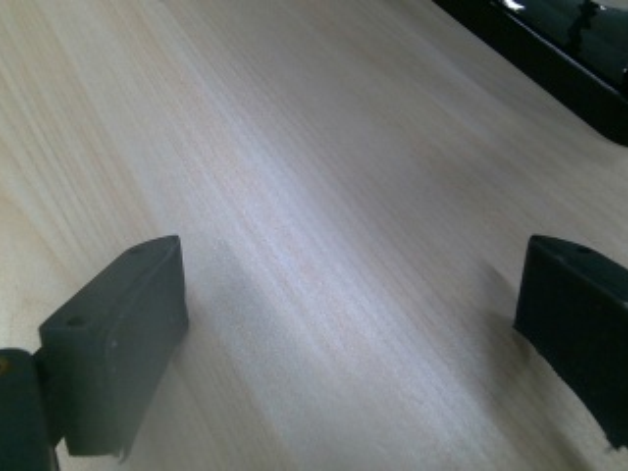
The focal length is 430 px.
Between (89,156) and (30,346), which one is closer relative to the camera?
(30,346)

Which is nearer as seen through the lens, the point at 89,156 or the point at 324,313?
the point at 324,313

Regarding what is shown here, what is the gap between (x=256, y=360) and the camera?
0.322ft

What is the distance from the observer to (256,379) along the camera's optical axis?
3.77 inches

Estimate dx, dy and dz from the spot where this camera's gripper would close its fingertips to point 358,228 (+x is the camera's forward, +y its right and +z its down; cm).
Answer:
(0.2, 0.3, -0.8)

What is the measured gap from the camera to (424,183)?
121 mm

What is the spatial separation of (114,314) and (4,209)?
0.274 feet

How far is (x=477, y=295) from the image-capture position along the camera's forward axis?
0.10 meters

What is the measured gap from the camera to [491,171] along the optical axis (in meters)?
0.12

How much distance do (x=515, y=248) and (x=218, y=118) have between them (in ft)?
0.31

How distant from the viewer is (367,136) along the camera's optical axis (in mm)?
130

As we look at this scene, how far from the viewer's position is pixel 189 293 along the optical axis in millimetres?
106

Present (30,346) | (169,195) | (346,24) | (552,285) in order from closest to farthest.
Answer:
(552,285)
(30,346)
(169,195)
(346,24)

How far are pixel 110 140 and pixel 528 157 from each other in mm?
126

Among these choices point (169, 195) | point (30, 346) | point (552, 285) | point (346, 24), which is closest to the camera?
point (552, 285)

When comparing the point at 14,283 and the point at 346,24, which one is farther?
the point at 346,24

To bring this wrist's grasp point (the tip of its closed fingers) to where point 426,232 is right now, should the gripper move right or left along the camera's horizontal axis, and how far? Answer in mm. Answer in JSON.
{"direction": "right", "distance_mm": 21}

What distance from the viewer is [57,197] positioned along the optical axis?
0.396 ft

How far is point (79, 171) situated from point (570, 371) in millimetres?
132

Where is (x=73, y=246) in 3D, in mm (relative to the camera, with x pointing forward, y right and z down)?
(113, -64, 3)

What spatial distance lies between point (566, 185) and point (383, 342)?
71mm

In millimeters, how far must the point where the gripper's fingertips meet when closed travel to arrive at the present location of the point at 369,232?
10

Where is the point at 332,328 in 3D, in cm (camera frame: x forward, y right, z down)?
(10.1, 0.4, 2.2)

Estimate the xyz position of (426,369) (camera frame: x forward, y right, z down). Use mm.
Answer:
(96, 26, 30)

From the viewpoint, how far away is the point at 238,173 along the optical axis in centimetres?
12.4

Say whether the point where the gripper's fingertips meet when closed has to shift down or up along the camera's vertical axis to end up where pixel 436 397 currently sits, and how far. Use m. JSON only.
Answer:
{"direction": "down", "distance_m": 0.029}

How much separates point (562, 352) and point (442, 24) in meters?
0.12
